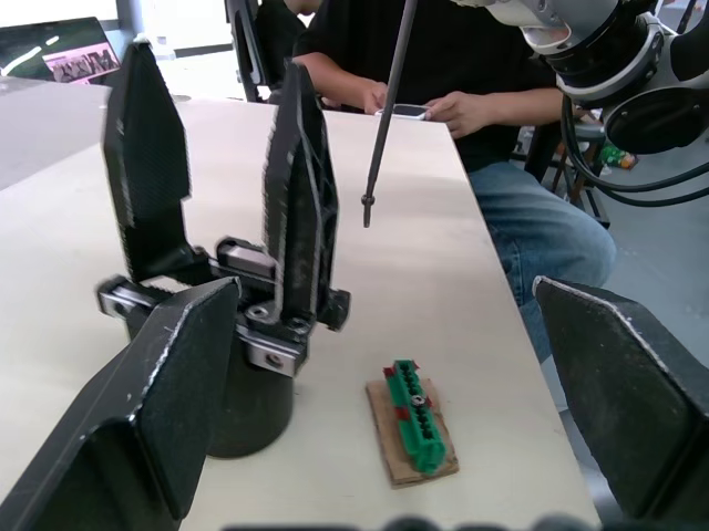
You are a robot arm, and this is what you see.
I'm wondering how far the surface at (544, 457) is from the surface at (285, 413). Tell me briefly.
roughly 0.103 meters
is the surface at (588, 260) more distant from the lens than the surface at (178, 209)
Yes
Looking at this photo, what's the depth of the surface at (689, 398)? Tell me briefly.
The depth is 0.060 meters.
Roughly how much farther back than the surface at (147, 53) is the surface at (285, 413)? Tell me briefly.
I'd say 0.048 meters.
